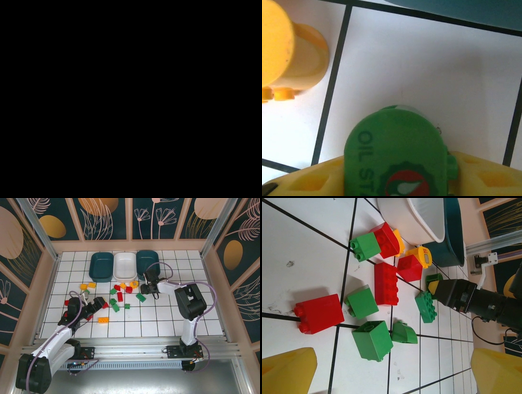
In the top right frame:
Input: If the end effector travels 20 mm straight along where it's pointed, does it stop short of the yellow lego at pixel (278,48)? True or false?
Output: false
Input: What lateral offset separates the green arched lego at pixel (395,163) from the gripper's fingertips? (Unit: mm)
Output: 3 mm left
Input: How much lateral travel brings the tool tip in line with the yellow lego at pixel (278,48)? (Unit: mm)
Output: 50 mm left
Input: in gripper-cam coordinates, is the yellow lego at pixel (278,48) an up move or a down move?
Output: up
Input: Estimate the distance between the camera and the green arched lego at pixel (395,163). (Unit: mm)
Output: 68 mm
